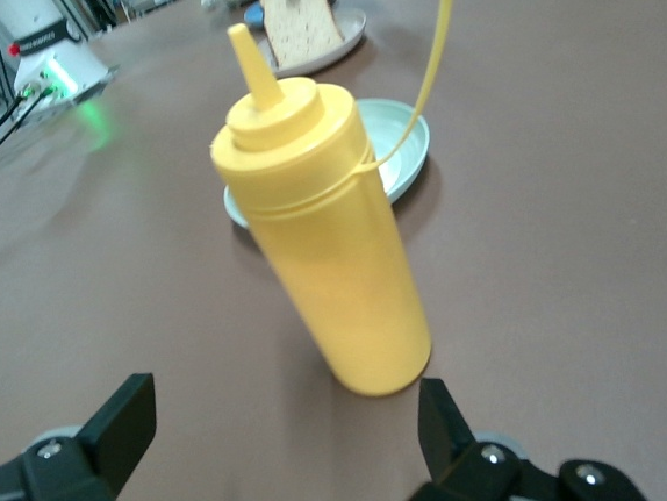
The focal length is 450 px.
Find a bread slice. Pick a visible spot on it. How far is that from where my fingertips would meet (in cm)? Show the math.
Where the fingertips would meet: pixel (291, 387), depth ≈ 16.4 cm
Bread slice: pixel (301, 27), depth ≈ 70.0 cm
Forward = object depth - fingertip depth = 70.0 - 16.4 = 53.6 cm
Right of the fingertips ≈ -2.0 cm
Down from the fingertips ≈ -36.7 cm
Distance = √(forward² + right² + down²) = √(53.6² + (-2.0)² + (-36.7)²) = 65.0 cm
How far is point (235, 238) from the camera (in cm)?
41.7
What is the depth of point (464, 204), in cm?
34.9
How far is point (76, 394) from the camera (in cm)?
33.9
